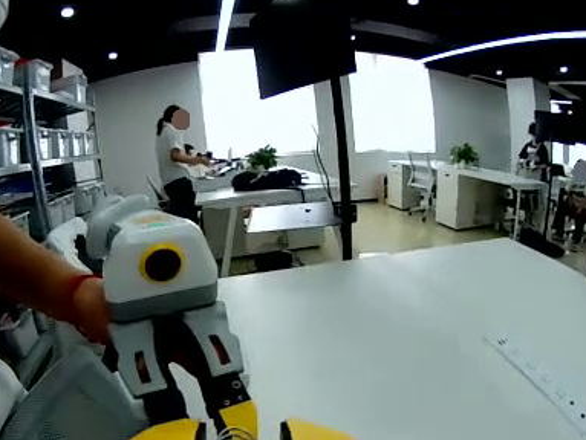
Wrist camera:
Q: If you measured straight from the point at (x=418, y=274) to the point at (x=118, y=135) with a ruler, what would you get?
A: Approx. 471.8 centimeters.
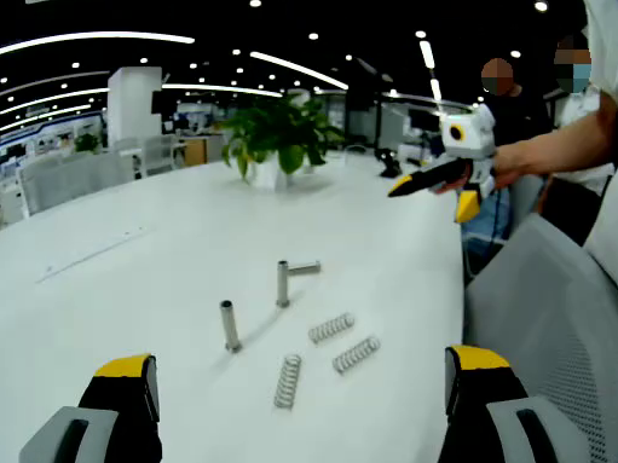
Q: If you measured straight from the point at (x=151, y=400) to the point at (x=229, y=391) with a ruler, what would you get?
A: Approx. 13.8 centimeters.
